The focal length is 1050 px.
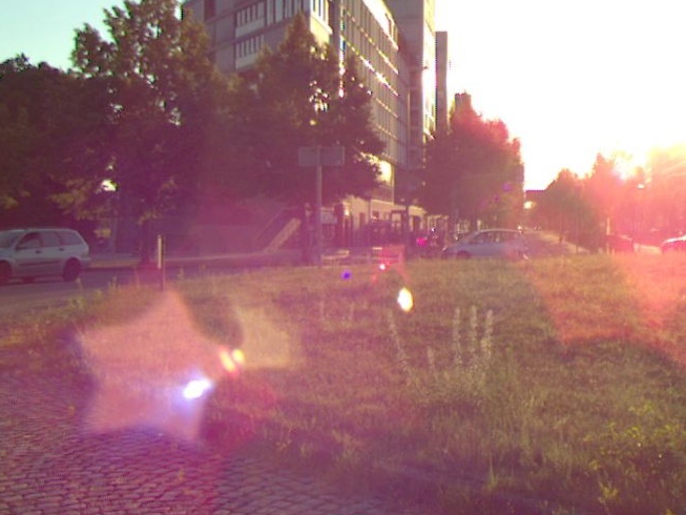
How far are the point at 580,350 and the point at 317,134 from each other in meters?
48.5

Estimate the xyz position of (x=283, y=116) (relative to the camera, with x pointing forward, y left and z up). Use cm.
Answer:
(5191, 283, 678)

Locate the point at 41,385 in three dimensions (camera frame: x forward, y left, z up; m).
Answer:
(9.38, 2.55, -1.05)

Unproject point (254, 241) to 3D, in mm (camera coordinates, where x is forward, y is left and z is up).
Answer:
(77590, 6217, 1211)

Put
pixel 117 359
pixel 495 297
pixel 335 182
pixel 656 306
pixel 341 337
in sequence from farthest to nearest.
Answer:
1. pixel 335 182
2. pixel 495 297
3. pixel 656 306
4. pixel 341 337
5. pixel 117 359

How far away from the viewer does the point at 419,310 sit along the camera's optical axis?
43.9ft

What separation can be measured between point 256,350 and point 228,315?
12.6 feet

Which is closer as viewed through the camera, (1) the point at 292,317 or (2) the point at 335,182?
(1) the point at 292,317

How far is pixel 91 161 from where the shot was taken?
156ft

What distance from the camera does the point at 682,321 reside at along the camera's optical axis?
11.5 meters

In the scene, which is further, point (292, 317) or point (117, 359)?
point (292, 317)

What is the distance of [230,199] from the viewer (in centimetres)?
4958

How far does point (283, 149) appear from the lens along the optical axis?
5214 centimetres

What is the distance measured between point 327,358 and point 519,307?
173 inches

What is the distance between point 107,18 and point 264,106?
339 inches

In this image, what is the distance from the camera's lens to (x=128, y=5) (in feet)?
171

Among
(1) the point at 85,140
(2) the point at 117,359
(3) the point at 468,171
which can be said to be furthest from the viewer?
(3) the point at 468,171

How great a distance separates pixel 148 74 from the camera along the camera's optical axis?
48973mm

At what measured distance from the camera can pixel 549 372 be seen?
27.0 feet

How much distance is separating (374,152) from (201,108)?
11.2 meters

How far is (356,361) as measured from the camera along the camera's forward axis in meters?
9.07

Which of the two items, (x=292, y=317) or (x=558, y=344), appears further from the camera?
(x=292, y=317)

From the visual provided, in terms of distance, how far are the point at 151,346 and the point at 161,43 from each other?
130 feet
